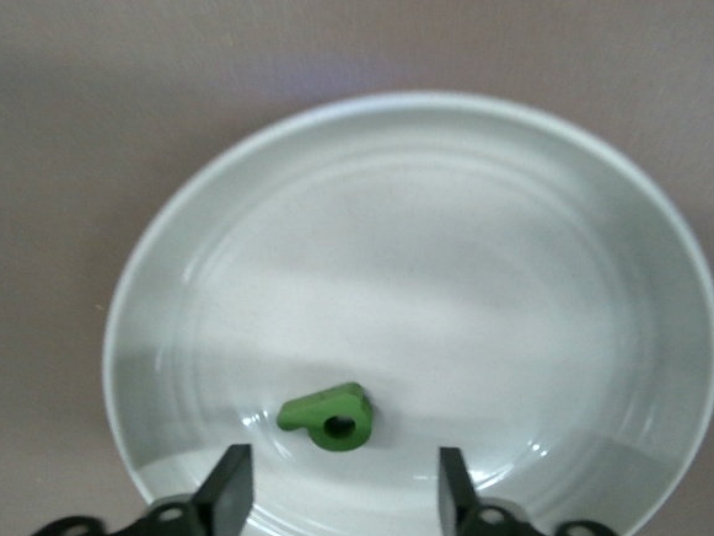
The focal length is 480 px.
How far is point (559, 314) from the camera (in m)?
0.166
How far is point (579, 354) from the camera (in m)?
0.172
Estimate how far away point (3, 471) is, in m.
0.196
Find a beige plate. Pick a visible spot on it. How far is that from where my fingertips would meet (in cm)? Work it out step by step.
Where the fingertips would meet: at (347, 470), depth ≈ 16.4 cm
Beige plate: at (413, 234), depth ≈ 15.5 cm
Forward = object depth - fingertip depth = 15.5 - 16.4 = -0.9 cm
Right of the fingertips ≈ 2.2 cm
Down from the fingertips ≈ -8.0 cm
Distance = √(forward² + right² + down²) = √((-0.9)² + 2.2² + (-8.0)²) = 8.3 cm
